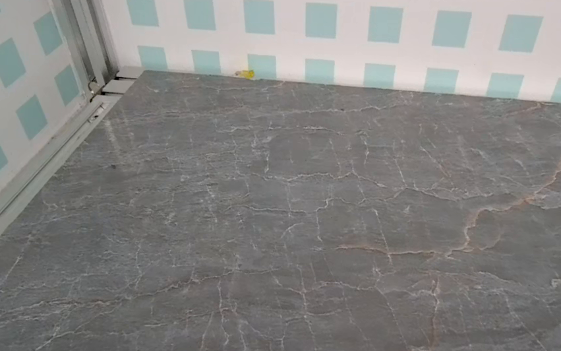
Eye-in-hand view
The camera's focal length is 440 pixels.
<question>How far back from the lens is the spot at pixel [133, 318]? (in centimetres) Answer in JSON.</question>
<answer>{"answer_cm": 23.2}</answer>
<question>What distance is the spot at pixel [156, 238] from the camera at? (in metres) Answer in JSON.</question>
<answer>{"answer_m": 0.276}</answer>
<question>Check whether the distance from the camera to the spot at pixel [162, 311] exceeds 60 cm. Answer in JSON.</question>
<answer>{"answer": false}</answer>
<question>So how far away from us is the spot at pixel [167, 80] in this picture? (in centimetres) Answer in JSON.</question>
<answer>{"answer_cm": 42.4}</answer>
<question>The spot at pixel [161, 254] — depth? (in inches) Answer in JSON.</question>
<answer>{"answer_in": 10.5}</answer>
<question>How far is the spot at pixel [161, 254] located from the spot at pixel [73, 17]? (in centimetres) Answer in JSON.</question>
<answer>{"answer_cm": 28.1}</answer>
